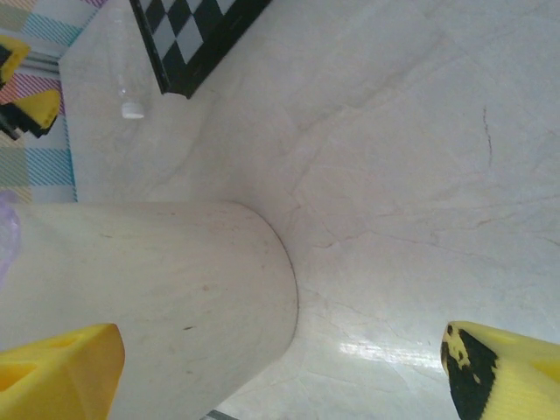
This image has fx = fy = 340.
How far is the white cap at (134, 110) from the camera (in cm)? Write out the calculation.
Physical size ≈ 3.3 cm
Edge pixels: (122, 110), (143, 110)
Size in the image = 143 - 122 = 21 px
Depth = focal length × physical size / size in the image = 340 × 3.3 / 21 = 53.4 cm
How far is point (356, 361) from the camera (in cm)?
34.3
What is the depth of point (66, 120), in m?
0.785
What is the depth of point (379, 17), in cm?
29.8
